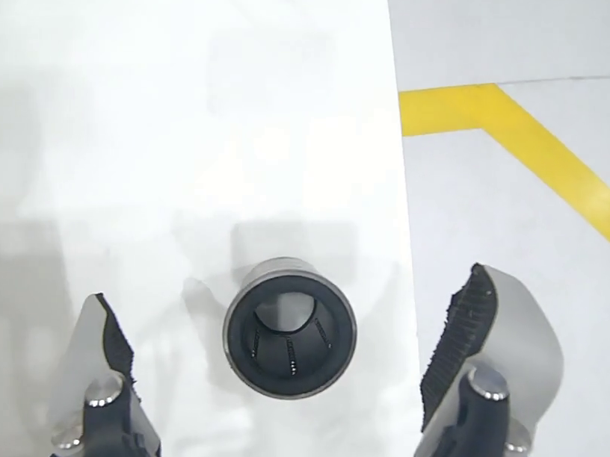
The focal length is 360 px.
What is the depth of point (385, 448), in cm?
21.4
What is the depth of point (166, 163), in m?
0.188
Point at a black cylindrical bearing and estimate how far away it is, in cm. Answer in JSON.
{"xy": [288, 322], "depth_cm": 19.3}
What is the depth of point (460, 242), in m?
0.780
